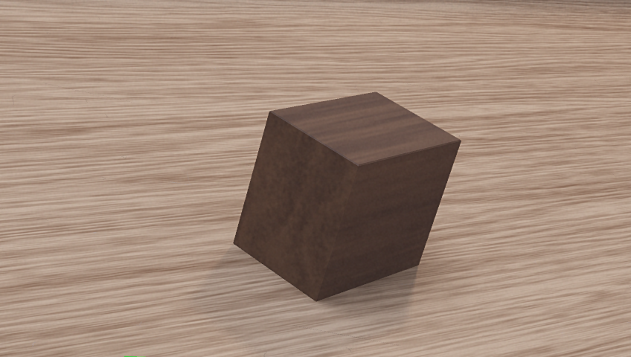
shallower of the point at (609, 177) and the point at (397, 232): the point at (397, 232)
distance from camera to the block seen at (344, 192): 56.8 cm
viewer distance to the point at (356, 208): 57.6 cm
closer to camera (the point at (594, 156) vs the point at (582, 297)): the point at (582, 297)
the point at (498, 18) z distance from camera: 107.8 cm
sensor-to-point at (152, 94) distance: 74.9 cm
